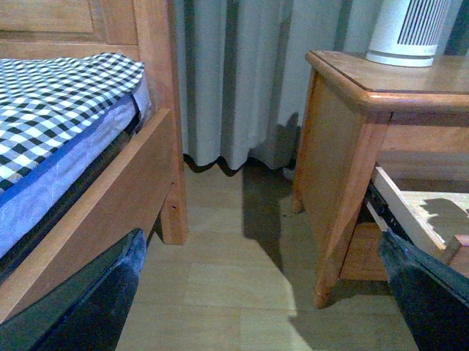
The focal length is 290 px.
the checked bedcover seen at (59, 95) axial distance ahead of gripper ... 26.1 centimeters.
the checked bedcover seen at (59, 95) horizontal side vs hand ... Left.
